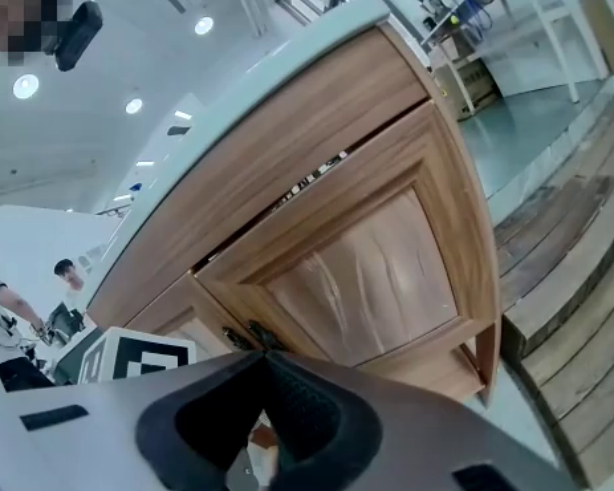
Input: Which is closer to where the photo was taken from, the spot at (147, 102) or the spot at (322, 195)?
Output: spot at (322, 195)
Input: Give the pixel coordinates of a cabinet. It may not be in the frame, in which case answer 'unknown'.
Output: (378, 270)
